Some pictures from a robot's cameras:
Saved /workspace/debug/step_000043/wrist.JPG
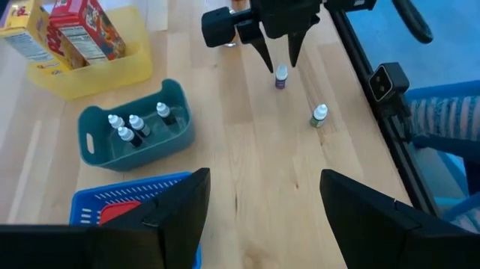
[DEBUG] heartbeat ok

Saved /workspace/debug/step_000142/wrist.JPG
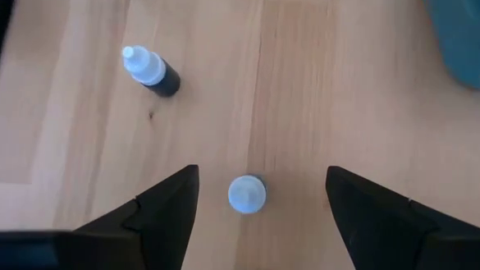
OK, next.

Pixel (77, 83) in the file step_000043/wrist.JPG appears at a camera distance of 0.401 metres.
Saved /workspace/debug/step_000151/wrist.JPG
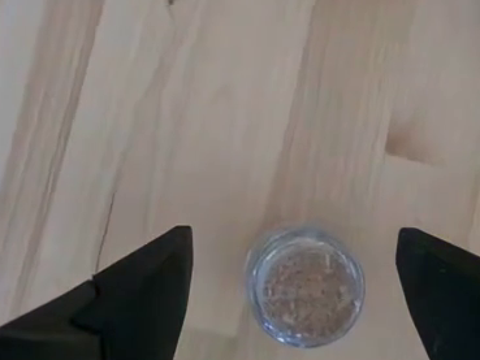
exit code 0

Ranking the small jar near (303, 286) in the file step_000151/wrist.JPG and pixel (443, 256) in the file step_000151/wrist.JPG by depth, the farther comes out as the small jar near (303, 286) in the file step_000151/wrist.JPG.
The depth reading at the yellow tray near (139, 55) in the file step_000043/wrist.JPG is 0.389 metres.
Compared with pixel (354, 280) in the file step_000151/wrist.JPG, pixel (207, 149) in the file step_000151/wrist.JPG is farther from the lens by 0.056 metres.
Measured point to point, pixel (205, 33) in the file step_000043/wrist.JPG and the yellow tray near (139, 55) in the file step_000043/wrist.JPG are 0.155 metres apart.
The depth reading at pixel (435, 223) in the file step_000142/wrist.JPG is 0.062 metres.
